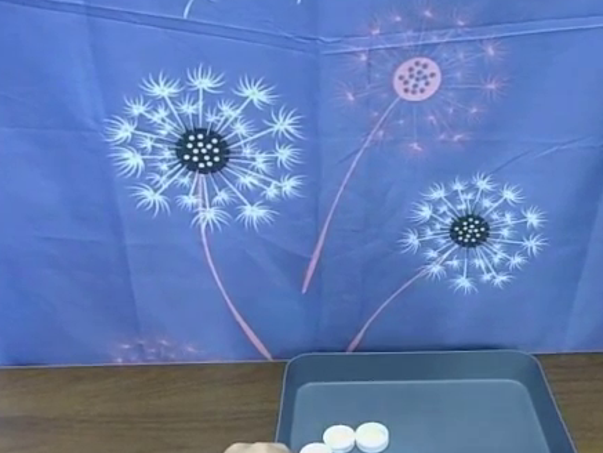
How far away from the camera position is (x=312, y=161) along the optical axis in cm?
61.7

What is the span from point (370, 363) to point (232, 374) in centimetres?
15.7

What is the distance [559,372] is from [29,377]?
0.607m

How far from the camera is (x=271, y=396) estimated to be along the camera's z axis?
0.692 meters

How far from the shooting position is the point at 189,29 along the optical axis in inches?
22.07

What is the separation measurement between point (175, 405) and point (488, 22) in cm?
52.2

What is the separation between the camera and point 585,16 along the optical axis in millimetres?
529

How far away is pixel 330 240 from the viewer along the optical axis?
662mm

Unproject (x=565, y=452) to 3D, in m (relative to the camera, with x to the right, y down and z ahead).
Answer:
(0.257, 0.244, 0.590)

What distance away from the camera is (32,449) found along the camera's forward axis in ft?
2.146

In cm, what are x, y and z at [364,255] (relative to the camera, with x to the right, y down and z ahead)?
(6.8, 3.4, 67.0)

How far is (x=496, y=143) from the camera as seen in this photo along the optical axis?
1.960ft

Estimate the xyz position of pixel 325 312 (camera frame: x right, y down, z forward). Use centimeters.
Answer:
(2.8, 10.7, 71.1)

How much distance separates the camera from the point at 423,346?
2.429ft

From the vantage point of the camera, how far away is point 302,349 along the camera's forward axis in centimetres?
73.8
